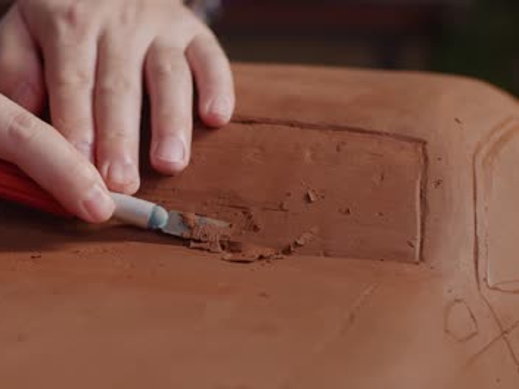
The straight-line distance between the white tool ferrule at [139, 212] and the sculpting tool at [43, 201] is five centimetres.
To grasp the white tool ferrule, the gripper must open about one centimetre.
